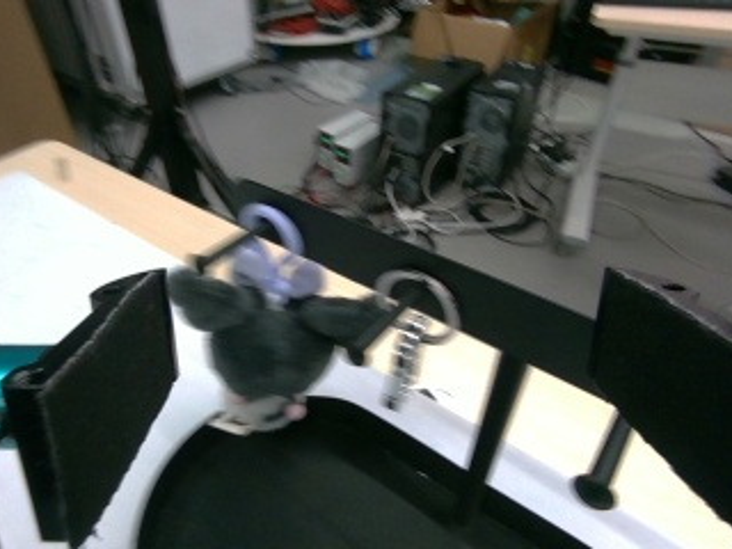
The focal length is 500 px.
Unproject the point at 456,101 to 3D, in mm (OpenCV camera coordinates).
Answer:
(278, -536, 1566)

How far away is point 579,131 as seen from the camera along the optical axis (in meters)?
2.095

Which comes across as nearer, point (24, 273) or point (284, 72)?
point (24, 273)

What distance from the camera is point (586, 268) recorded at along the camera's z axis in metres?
1.461

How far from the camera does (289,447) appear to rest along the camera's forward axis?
1.023 feet

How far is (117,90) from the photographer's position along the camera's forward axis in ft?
6.132

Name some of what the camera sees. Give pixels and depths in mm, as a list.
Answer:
- black rack (483, 303): 154 mm
- plush keychain (268, 337): 220 mm
- black tray (325, 481): 297 mm

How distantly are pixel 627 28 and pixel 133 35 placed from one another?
3.765ft

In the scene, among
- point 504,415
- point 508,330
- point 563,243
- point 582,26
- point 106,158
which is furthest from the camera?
point 582,26

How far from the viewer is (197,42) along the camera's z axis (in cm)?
223.6

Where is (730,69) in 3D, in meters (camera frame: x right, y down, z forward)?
(1.018, -0.574, 1.463)

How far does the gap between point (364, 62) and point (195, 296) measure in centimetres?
276.3

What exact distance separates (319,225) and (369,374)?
0.644ft

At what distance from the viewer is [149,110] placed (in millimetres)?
1351

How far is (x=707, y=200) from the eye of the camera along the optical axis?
5.705 ft

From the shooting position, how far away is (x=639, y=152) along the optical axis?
1994 mm

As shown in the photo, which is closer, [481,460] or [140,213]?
[481,460]

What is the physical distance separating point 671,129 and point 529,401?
7.274 feet
